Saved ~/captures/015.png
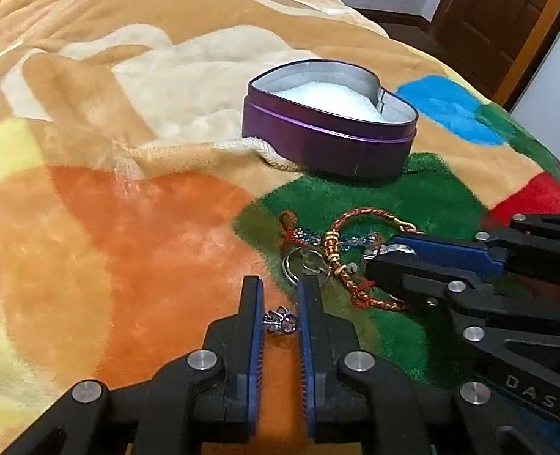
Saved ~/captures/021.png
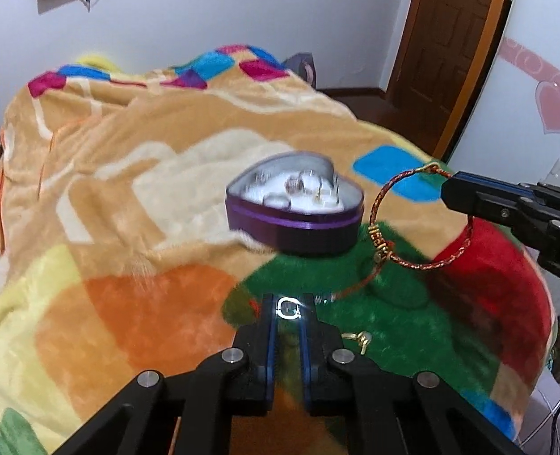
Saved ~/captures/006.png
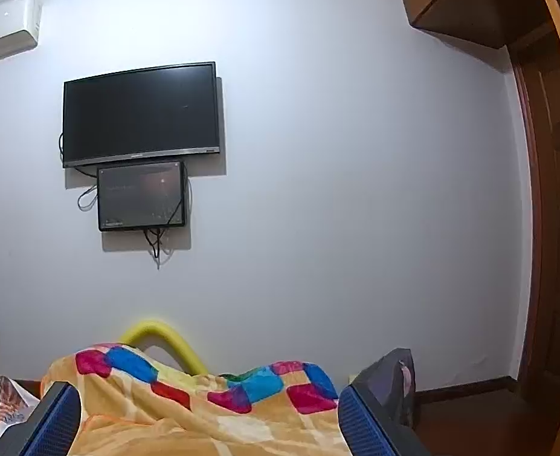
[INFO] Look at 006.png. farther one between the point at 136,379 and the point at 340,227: point at 340,227
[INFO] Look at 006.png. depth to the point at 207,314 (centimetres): 161
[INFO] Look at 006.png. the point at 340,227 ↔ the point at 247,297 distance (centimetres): 52
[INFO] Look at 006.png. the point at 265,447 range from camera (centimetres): 66
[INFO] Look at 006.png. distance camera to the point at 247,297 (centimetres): 163
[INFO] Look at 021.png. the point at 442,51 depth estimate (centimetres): 131
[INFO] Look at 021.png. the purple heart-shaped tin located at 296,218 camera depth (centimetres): 18
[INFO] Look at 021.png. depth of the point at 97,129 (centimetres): 35
